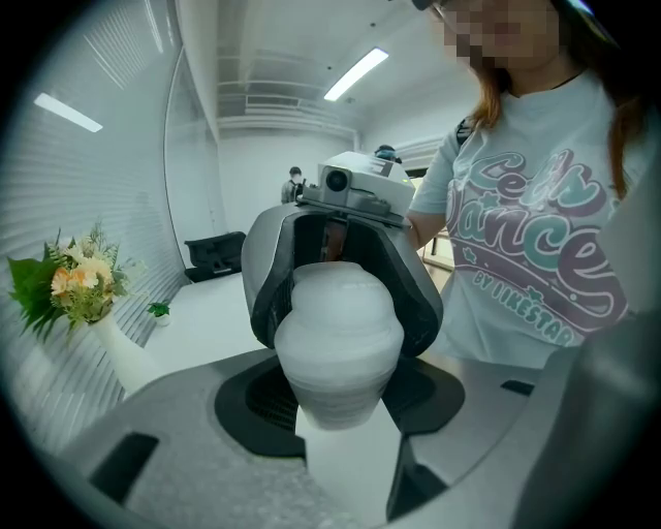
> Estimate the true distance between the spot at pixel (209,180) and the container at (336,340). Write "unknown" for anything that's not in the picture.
Approximately 2.35 m
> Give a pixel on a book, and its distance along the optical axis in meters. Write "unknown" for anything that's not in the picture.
unknown
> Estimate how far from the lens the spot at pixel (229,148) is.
Approximately 2.05 m
